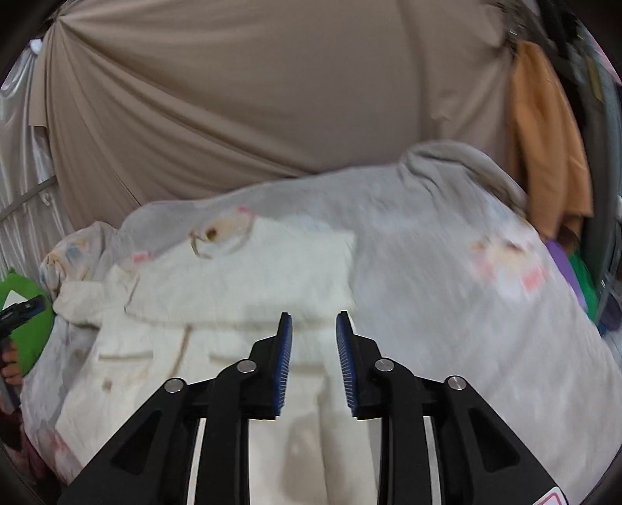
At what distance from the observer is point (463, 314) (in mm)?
275

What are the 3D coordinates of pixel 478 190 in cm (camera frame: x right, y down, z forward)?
(37.8, -16.3, 44.0)

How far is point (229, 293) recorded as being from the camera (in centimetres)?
36.8

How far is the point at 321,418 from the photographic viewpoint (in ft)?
0.703

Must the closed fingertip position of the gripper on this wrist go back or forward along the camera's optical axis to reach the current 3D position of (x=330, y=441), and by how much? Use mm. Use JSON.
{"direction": "forward", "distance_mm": 63}

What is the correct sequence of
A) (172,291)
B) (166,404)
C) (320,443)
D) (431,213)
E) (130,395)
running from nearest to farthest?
(166,404) → (320,443) → (130,395) → (172,291) → (431,213)

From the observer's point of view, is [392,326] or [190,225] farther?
[190,225]

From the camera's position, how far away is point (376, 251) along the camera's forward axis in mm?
414

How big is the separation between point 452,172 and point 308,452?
57.8 cm

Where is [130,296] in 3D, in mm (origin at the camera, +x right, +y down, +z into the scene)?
(-399, 76, 414)

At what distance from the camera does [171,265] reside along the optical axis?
480 mm

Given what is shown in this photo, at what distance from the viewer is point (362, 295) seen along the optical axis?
34.7 centimetres

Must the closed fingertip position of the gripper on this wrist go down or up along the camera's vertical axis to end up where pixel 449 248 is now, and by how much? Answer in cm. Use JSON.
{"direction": "up", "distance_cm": 6.0}

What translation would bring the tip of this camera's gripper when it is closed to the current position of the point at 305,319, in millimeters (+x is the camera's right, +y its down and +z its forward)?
(-10, 37, 168)

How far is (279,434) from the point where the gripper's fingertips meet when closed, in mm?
166

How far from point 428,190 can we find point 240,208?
46.3cm

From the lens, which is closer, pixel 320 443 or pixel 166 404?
pixel 166 404

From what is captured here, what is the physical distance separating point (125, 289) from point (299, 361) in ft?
1.495

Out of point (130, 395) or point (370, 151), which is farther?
point (370, 151)

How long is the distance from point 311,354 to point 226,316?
14.0 cm

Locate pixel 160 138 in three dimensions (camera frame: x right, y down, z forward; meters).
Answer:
(-0.448, -0.360, 0.540)

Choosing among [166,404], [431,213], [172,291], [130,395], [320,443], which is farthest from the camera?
[431,213]

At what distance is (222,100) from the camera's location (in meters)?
0.485

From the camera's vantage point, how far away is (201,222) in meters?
0.630

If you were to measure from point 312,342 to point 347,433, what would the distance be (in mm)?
114

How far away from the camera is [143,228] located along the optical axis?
0.648 m

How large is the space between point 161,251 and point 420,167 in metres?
0.707
